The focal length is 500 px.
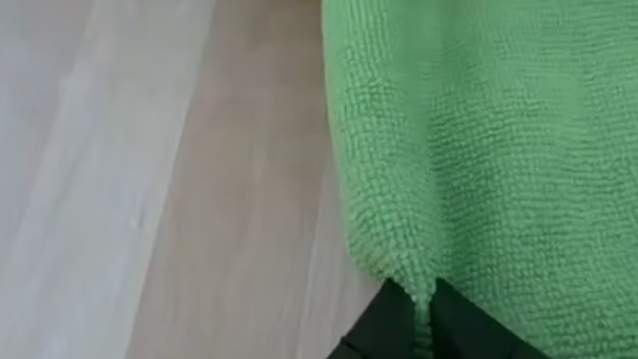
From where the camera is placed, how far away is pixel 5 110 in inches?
7.16

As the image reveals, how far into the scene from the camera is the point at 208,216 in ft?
0.49

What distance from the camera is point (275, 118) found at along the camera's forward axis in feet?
0.51

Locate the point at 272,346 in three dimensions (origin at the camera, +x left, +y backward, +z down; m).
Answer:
(0.012, -0.129, 0.044)

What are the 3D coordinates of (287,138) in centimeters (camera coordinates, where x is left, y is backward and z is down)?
(0.9, -15.2, -1.2)

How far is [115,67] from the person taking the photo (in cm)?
17.8

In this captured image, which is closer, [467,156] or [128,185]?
[467,156]

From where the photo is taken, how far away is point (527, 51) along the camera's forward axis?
0.455 feet

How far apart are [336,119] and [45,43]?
0.13m

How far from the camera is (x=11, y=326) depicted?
0.491 feet

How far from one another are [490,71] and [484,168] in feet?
0.10

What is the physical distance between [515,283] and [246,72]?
0.344 feet

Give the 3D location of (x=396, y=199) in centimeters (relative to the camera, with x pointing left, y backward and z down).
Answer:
(-1.7, -11.0, 0.5)

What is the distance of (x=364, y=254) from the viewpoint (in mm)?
107

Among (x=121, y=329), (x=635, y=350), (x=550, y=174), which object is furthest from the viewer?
(x=121, y=329)

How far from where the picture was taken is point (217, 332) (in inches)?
5.29

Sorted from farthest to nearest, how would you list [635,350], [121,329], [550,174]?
1. [121,329]
2. [550,174]
3. [635,350]

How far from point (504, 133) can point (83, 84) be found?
139 mm

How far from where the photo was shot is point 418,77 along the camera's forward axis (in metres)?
0.14

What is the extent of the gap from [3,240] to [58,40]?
0.07 metres

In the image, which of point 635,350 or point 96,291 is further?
point 96,291

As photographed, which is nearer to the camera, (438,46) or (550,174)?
(550,174)

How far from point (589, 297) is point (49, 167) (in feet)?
0.54
